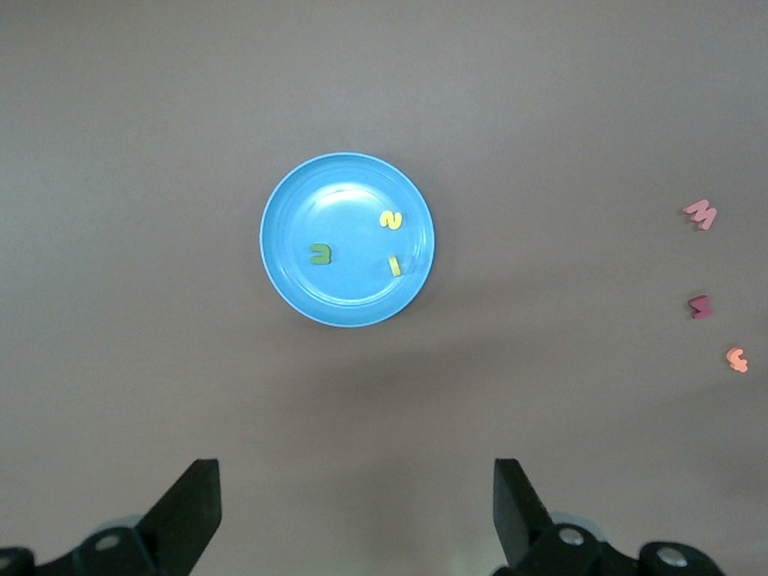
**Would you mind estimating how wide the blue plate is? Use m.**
0.197

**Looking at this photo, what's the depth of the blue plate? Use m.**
0.535

